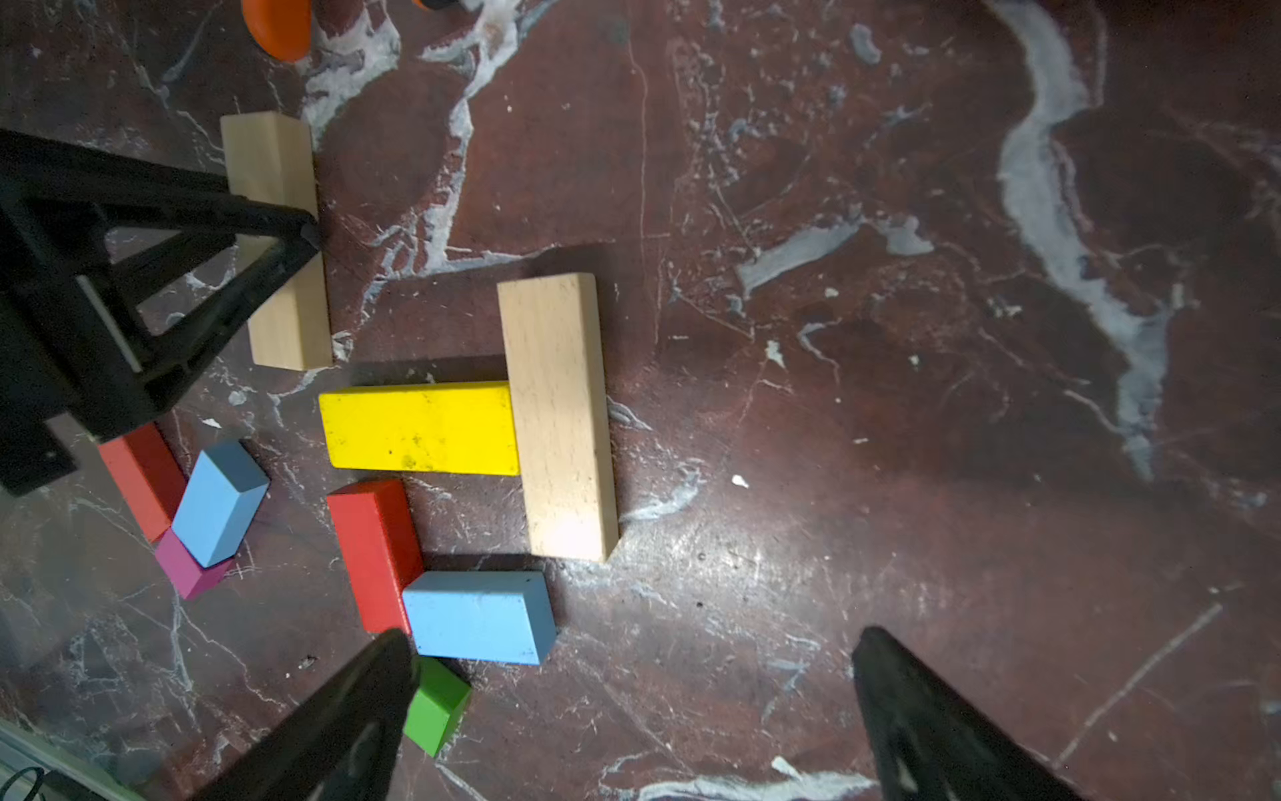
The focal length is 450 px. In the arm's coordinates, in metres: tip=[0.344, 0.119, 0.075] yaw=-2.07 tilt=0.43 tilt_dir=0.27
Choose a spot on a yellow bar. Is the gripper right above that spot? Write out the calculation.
Yellow bar: at (424, 426)
Spot straight below the gripper: (690, 520)
Gap right in the picture ≈ -0.098 m
Gap up in the picture ≈ 0.027 m
Picture right, in the arm's axes = (cos(yaw), sin(yaw)) = (cos(-2.07), sin(-2.07)) = (-0.479, -0.878)
Picture up, in the arm's axes = (-sin(yaw), cos(yaw)) = (0.878, -0.479)
Move = gap right × picture right + gap up × picture up = -0.098 × (-0.479, -0.878) + 0.027 × (0.878, -0.479) = (0.071, 0.073) m
Goal = tip + move = (0.344, 0.119) + (0.071, 0.073) = (0.415, 0.192) m
Distance to move = √(0.071² + 0.073²) = 0.102 m
Lined up (within 0.02 m)? 0.102 ≥ 0.02, so no
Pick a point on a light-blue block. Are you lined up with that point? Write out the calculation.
Light-blue block: at (478, 615)
Spot straight below the gripper: (690, 520)
Gap right in the picture ≈ -0.080 m
Gap up in the picture ≈ -0.043 m
Picture right, in the arm's axes = (cos(yaw), sin(yaw)) = (cos(-2.07), sin(-2.07)) = (-0.479, -0.878)
Picture up, in the arm's axes = (-sin(yaw), cos(yaw)) = (0.878, -0.479)
Move = gap right × picture right + gap up × picture up = -0.080 × (-0.479, -0.878) + (-0.043) × (0.878, -0.479) = (0.001, 0.091) m
Goal = tip + move = (0.344, 0.119) + (0.001, 0.091) = (0.345, 0.210) m
Distance to move = √(0.001² + 0.091²) = 0.091 m
Lined up (within 0.02 m)? 0.091 ≥ 0.02, so no
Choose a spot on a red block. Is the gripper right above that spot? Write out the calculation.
Red block: at (367, 507)
Spot straight below the gripper: (690, 520)
Gap right in the picture ≈ -0.131 m
Gap up in the picture ≈ -0.008 m, ignoring height (the point only appears above the landing spot because of the viewpoint)
Picture right, in the arm's axes = (cos(yaw), sin(yaw)) = (cos(-2.07), sin(-2.07)) = (-0.479, -0.878)
Picture up, in the arm's axes = (-sin(yaw), cos(yaw)) = (0.878, -0.479)
Move = gap right × picture right + gap up × picture up = -0.131 × (-0.479, -0.878) + (-0.008) × (0.878, -0.479) = (0.056, 0.119) m
Goal = tip + move = (0.344, 0.119) + (0.056, 0.119) = (0.400, 0.238) m
Distance to move = √(0.056² + 0.119²) = 0.132 m
Lined up (within 0.02 m)? 0.132 ≥ 0.02, so no
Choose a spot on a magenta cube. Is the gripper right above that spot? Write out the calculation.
Magenta cube: at (193, 579)
Spot straight below the gripper: (690, 520)
Gap right in the picture ≈ -0.264 m
Gap up in the picture ≈ -0.065 m
Picture right, in the arm's axes = (cos(yaw), sin(yaw)) = (cos(-2.07), sin(-2.07)) = (-0.479, -0.878)
Picture up, in the arm's axes = (-sin(yaw), cos(yaw)) = (0.878, -0.479)
Move = gap right × picture right + gap up × picture up = -0.264 × (-0.479, -0.878) + (-0.065) × (0.878, -0.479) = (0.069, 0.263) m
Goal = tip + move = (0.344, 0.119) + (0.069, 0.263) = (0.413, 0.382) m
Distance to move = √(0.069² + 0.263²) = 0.272 m
Lined up (within 0.02 m)? 0.272 ≥ 0.02, so no
